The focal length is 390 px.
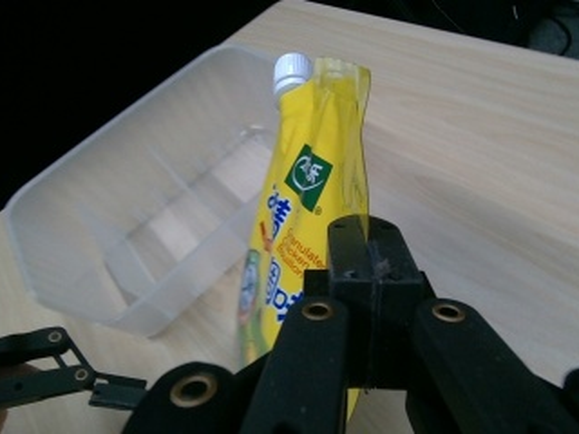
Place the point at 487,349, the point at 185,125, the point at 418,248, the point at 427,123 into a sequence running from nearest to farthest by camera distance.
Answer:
the point at 487,349 → the point at 418,248 → the point at 427,123 → the point at 185,125

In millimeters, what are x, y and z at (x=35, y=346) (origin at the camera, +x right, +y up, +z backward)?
(-117, -60, -190)

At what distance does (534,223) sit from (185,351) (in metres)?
0.27

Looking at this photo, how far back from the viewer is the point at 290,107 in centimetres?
15.4

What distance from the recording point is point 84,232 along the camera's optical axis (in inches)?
14.64

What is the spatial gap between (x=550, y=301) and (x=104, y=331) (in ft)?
1.10

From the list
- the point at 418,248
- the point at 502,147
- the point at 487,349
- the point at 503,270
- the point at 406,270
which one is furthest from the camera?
the point at 502,147

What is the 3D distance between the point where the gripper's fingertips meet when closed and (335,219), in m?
0.007

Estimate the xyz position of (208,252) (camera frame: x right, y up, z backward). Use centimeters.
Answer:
(-5.9, -2.6, -29.5)

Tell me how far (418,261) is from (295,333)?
22.7 cm

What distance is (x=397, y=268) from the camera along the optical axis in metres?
0.08

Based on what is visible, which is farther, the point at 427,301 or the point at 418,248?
the point at 418,248

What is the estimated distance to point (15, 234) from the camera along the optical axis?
30.3 cm

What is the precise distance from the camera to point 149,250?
1.237 ft

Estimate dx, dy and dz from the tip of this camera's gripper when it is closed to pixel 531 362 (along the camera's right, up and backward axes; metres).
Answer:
(0.119, -0.076, -0.100)

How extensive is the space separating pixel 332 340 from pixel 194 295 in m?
0.27

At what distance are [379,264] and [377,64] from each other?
1.289 ft

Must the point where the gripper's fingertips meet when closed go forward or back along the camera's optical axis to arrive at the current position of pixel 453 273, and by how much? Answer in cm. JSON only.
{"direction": "forward", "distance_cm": 14.6}

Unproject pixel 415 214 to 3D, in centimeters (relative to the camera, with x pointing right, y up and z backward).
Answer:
(9.7, 0.2, -29.5)

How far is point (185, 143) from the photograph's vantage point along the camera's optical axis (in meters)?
0.39

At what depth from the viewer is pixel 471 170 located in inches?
11.79

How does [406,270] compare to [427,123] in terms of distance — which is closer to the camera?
[406,270]

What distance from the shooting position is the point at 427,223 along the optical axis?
0.29 m

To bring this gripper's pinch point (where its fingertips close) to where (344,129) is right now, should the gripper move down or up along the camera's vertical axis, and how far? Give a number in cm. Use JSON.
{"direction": "up", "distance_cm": 3.3}

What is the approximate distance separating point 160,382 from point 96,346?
0.32 meters

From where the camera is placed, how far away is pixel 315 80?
0.462 ft

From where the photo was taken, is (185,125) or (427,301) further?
(185,125)
